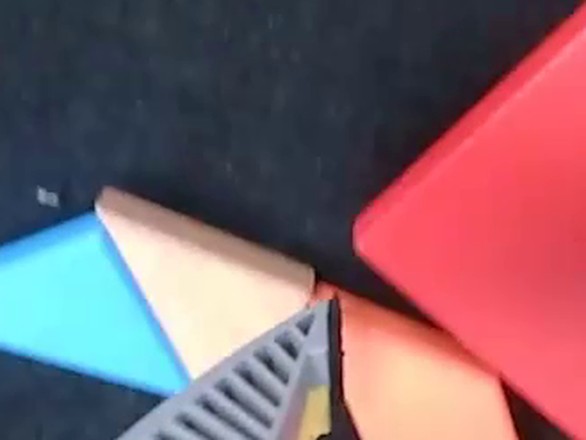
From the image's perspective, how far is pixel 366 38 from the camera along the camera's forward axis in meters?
0.113

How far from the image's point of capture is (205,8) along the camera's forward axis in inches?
4.47

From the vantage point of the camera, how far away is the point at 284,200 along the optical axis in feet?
0.411

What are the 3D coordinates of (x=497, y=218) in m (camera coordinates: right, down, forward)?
(0.029, 0.000, 0.114)

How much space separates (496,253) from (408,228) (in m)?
0.014

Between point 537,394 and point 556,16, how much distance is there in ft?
0.195

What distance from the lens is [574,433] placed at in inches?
5.13

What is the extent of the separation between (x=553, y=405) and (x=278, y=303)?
0.048 metres

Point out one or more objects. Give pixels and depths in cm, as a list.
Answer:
- orange parallelogram (439, 437): 13.4 cm
- red triangle (581, 196): 11.1 cm
- tan triangle (198, 287): 12.3 cm
- blue triangle (38, 303): 12.7 cm

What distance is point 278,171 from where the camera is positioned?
12.3 centimetres

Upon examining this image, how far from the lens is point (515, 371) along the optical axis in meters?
0.126

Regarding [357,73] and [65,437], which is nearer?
[357,73]

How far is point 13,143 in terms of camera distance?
0.411ft

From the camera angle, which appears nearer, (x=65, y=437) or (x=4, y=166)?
(x=4, y=166)

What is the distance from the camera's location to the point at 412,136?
11.9 centimetres

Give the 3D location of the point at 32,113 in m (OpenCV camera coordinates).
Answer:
(-0.038, -0.016, 0.123)

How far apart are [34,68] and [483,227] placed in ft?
0.223
